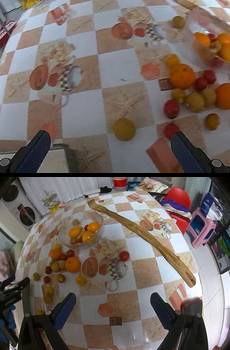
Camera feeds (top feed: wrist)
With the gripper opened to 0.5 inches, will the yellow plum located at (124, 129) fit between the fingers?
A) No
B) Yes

A

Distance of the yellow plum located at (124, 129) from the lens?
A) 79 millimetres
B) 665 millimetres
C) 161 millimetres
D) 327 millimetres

C

